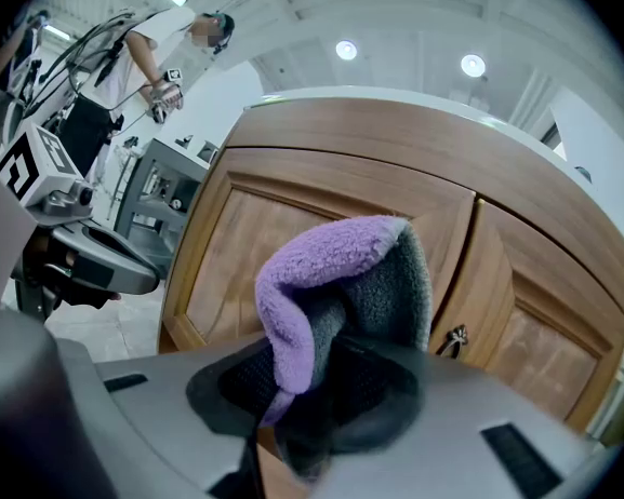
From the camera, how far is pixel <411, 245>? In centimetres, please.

6.4 centimetres

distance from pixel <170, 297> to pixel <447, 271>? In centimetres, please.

30.5 centimetres

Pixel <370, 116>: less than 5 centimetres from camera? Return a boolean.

false

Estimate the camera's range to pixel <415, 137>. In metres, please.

0.095 metres

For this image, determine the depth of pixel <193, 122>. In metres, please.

2.017 metres

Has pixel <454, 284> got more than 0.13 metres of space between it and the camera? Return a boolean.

false

